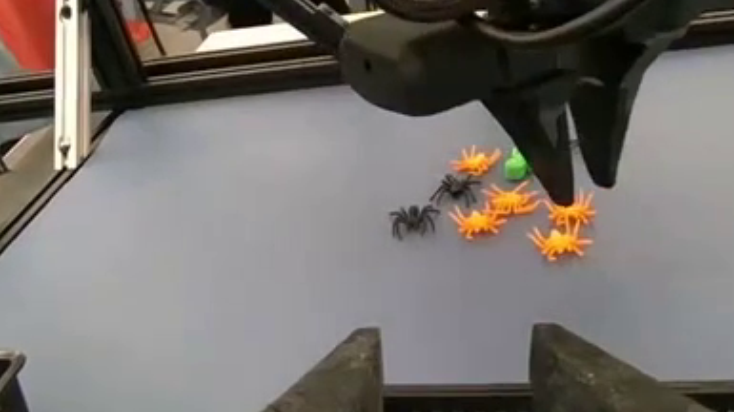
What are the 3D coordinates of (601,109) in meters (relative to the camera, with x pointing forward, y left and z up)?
(0.278, -0.106, 0.043)

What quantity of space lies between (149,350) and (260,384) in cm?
7.0

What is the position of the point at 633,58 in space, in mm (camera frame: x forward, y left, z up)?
(262, -113, 62)

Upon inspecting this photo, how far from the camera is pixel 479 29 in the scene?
214mm

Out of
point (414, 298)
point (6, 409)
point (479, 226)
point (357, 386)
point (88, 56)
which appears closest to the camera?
point (357, 386)

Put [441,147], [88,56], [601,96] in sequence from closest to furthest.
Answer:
[601,96] < [441,147] < [88,56]

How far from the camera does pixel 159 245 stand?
389 millimetres

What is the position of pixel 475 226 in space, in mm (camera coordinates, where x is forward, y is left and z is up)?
(340, -60, -11)

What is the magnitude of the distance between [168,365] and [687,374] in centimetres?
23.4

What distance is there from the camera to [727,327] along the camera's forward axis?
0.255 metres

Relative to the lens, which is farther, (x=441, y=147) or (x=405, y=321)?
(x=441, y=147)

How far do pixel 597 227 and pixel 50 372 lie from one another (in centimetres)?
29.1

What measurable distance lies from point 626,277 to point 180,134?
36.8cm

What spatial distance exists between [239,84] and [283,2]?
3.30 inches

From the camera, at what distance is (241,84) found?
0.556 m

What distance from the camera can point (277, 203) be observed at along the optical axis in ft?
1.325

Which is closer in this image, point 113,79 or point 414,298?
point 414,298

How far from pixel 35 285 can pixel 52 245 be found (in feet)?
0.139

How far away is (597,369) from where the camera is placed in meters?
0.081

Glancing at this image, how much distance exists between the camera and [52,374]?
309 millimetres

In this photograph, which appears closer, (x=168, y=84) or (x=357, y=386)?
(x=357, y=386)

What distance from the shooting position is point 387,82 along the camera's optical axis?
227mm

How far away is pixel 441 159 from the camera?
411 millimetres
